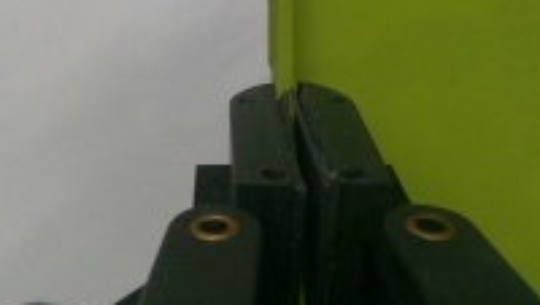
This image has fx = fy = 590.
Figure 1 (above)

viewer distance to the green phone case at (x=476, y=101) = 11.0cm.
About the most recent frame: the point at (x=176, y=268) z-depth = 6.4cm.
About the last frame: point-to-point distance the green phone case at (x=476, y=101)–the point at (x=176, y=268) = 7.0cm.
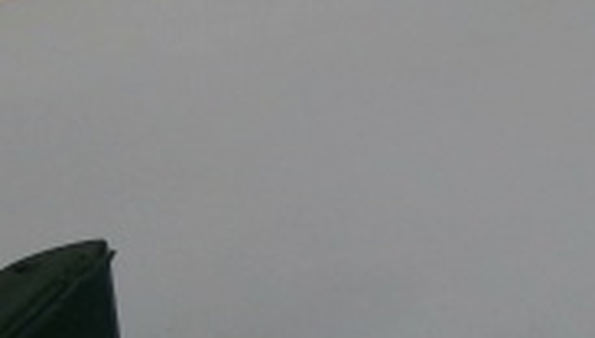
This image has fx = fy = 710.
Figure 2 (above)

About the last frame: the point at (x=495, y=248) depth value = 22.3cm.
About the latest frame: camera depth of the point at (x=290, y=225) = 23.4cm.
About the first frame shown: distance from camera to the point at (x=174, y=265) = 6.4cm.
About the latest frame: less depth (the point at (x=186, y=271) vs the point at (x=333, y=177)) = The point at (x=186, y=271).
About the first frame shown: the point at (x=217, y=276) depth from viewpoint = 6.3cm.
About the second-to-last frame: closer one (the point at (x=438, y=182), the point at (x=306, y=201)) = The point at (x=306, y=201).
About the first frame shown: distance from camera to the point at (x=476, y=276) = 6.2cm.
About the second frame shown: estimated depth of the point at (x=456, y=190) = 24.7cm.
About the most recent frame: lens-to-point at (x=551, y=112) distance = 28.9cm.
